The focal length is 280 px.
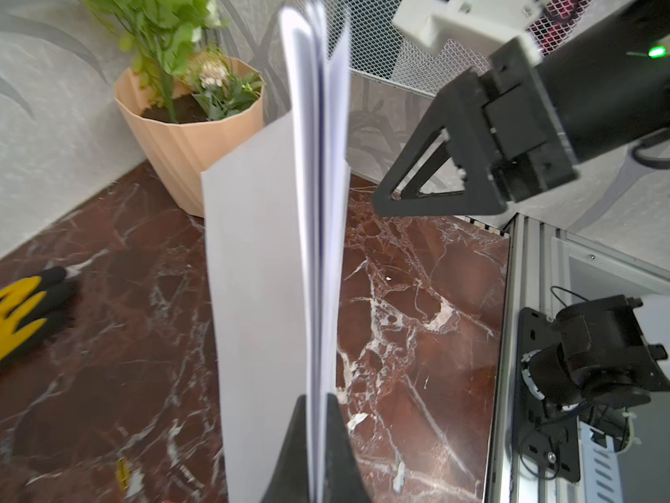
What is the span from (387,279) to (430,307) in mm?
76

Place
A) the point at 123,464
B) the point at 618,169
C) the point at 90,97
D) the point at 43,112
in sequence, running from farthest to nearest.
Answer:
1. the point at 618,169
2. the point at 90,97
3. the point at 43,112
4. the point at 123,464

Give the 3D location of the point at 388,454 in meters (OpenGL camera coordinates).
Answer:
(0.060, -0.218, -0.331)

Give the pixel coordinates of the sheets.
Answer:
[265, 260]

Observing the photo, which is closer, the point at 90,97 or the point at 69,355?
the point at 69,355

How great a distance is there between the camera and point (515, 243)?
0.56 metres

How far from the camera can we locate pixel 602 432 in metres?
0.38

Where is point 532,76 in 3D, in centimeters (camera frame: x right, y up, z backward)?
(8.5, 7.1, -12.9)

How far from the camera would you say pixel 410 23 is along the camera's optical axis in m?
0.18

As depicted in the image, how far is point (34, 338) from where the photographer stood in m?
0.33

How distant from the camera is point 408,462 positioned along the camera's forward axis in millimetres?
329

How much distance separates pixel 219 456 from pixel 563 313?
1.358ft

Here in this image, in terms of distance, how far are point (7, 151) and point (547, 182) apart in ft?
2.06

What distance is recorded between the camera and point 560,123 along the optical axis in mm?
143

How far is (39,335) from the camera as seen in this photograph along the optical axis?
32.9 cm

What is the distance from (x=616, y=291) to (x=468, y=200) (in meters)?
0.56

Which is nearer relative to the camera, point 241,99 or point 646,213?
point 241,99

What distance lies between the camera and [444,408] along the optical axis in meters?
0.37
